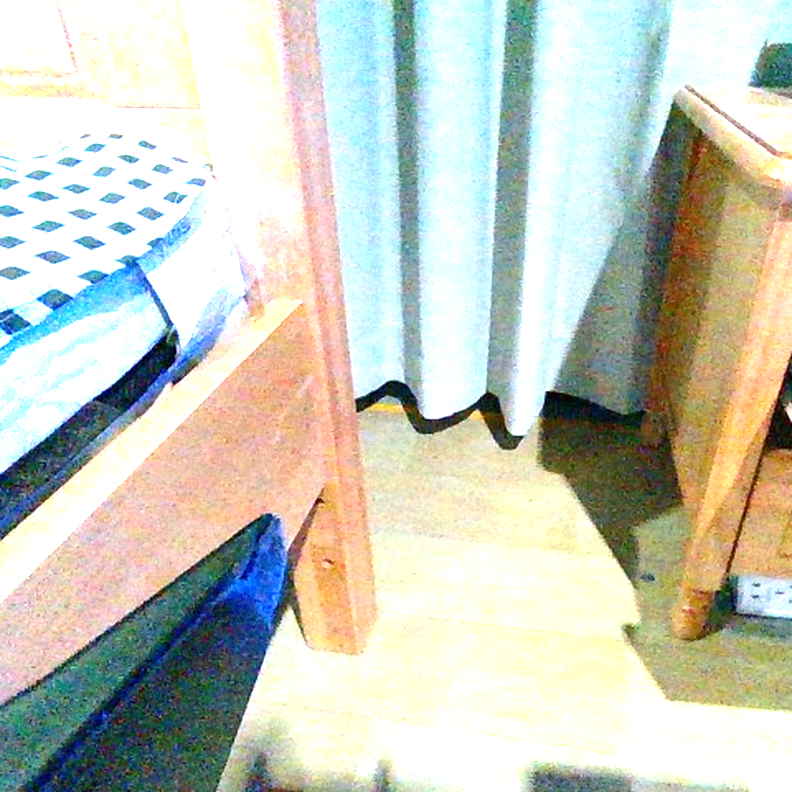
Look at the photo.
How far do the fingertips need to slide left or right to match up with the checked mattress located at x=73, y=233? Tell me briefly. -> From here, 20.7 cm to the left.
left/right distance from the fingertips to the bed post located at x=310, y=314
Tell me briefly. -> 12.9 cm to the left to line up with the bed post located at x=310, y=314.
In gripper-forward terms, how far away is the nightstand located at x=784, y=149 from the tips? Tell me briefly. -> Approximately 37.5 cm.
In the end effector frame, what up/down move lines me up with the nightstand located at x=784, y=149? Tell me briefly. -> About 0.1 cm up.
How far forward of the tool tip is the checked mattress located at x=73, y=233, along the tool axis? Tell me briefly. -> Close to 23.7 cm.
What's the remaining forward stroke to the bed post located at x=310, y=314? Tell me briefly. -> The bed post located at x=310, y=314 is 35.2 cm ahead.
